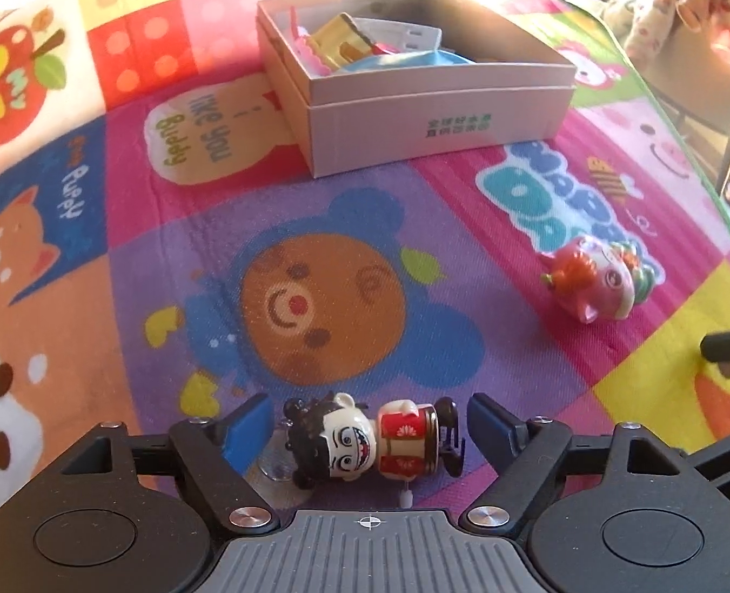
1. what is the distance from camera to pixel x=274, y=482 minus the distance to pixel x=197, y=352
-0.029m
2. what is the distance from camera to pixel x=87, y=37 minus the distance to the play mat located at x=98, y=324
0.072m
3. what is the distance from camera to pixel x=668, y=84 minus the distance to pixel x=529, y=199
0.451m
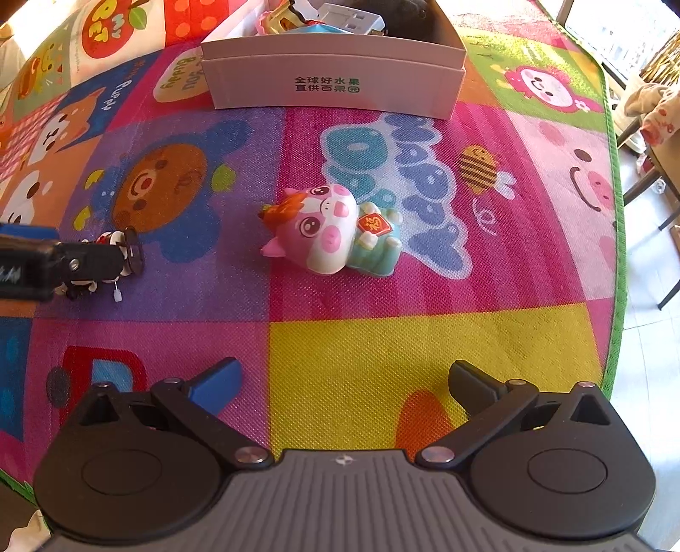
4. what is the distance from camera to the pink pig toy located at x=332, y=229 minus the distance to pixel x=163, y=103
-0.096m
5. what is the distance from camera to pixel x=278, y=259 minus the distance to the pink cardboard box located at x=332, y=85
-0.030m
